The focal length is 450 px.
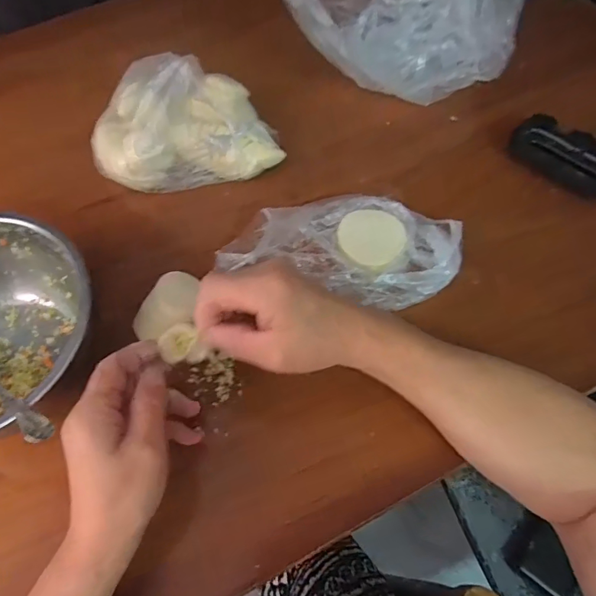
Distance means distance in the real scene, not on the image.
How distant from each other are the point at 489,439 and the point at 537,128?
1.172 feet

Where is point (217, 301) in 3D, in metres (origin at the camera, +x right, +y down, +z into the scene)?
(-0.054, 0.003, 0.289)

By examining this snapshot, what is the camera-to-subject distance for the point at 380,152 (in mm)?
536

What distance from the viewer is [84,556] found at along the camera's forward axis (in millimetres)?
231

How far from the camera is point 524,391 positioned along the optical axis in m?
0.320

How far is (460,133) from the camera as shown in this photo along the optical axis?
552 mm

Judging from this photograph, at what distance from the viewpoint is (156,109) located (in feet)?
1.441

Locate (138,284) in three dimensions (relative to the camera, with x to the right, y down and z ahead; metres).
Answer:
(-0.152, -0.012, 0.416)

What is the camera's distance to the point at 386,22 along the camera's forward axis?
1.865 ft

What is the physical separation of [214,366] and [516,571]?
0.570 meters

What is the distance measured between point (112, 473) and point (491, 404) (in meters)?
0.245

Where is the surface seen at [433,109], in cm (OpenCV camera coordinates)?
(14.4, -20.4, 55.6)

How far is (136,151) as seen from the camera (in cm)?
44.2

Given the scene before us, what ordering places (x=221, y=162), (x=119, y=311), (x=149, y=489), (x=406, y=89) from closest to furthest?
(x=149, y=489), (x=119, y=311), (x=221, y=162), (x=406, y=89)

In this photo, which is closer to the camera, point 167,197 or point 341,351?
point 341,351

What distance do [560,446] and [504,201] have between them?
288 mm

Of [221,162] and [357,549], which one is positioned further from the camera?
[357,549]

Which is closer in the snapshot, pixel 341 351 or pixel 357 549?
pixel 341 351

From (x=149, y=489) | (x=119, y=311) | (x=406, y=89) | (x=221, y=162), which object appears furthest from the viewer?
(x=406, y=89)

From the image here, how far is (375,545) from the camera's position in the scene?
995mm

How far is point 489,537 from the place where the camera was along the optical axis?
2.174 feet

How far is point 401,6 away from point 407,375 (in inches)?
16.95

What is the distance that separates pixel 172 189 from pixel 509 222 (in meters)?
0.349
